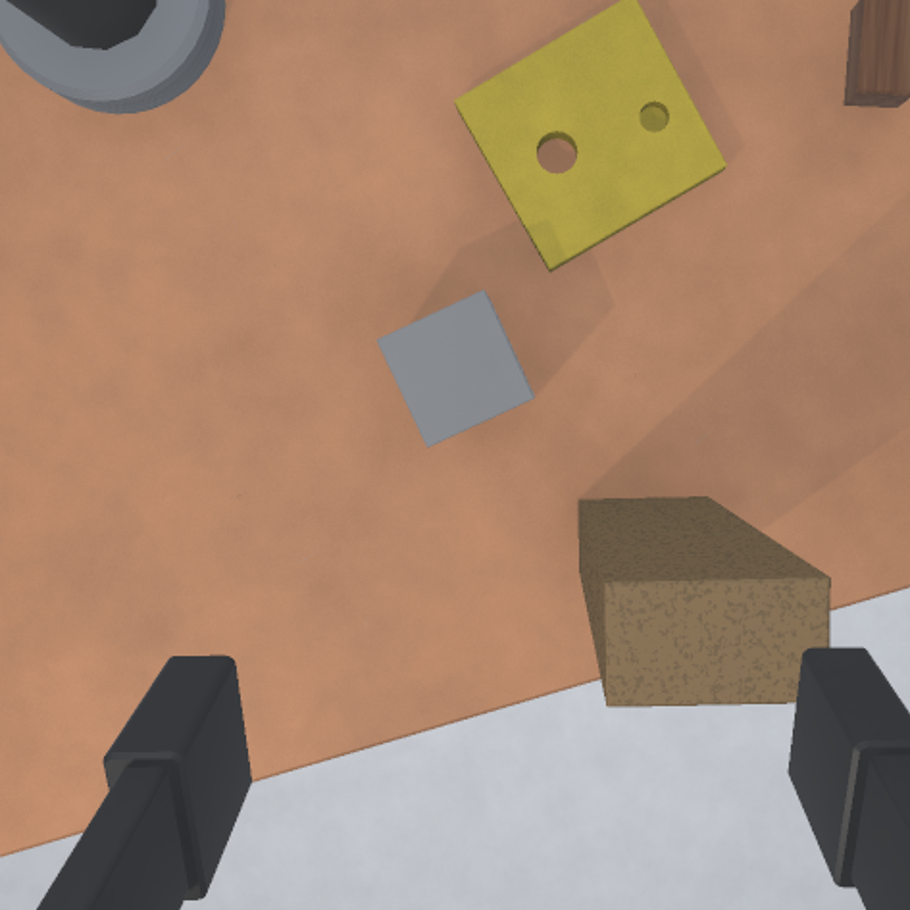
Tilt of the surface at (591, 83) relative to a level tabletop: 0°
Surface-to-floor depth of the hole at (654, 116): 7 millimeters
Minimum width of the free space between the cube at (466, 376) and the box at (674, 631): 47 millimeters
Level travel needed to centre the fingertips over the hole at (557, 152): 136 millimeters
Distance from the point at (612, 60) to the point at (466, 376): 142 millimeters
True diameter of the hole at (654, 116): 12 millimeters
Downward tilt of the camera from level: 83°
